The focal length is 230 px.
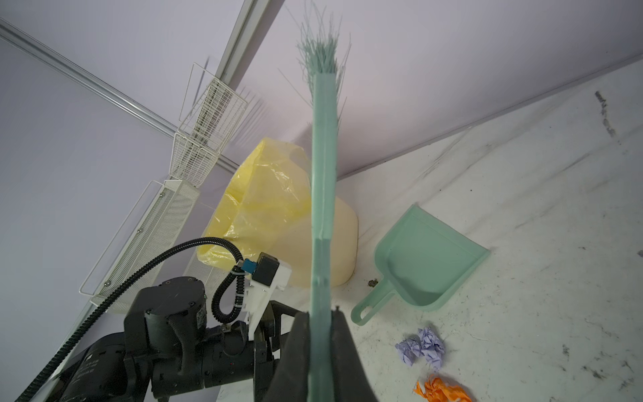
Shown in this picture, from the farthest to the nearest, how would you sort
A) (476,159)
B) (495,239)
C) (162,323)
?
1. (476,159)
2. (495,239)
3. (162,323)

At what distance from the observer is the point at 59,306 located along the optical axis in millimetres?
568

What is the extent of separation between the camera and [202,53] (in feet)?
1.59

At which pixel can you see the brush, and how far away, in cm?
(323, 174), 8.9 cm

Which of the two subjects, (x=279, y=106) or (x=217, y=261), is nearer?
(x=217, y=261)

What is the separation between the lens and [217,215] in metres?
0.51

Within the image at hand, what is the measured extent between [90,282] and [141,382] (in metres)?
0.57

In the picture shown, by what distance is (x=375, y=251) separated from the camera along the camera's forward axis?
16.29 inches

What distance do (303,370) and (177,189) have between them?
0.69 metres

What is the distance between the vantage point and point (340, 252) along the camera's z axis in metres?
0.45

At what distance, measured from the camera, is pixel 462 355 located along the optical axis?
0.889ft

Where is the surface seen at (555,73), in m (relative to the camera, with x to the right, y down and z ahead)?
(0.347, -0.164, 0.328)

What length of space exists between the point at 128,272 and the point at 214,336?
44.5 cm

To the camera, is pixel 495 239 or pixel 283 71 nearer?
pixel 495 239

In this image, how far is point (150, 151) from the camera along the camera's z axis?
732 mm

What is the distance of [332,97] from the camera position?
3.54 inches

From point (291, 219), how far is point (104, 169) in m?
0.65

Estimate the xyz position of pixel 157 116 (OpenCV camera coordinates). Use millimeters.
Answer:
(-522, -240, 739)
